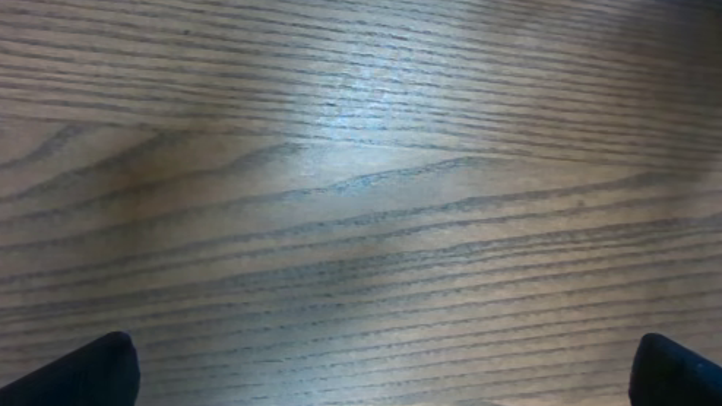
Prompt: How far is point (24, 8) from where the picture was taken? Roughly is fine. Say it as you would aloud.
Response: One hundred seventy-eight millimetres

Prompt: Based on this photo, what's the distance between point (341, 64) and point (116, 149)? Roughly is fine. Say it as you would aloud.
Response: Ninety-seven millimetres

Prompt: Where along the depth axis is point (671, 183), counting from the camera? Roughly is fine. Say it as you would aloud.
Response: Two hundred thirty-seven millimetres

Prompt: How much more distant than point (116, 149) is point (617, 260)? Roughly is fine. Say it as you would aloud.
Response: Forty-seven millimetres

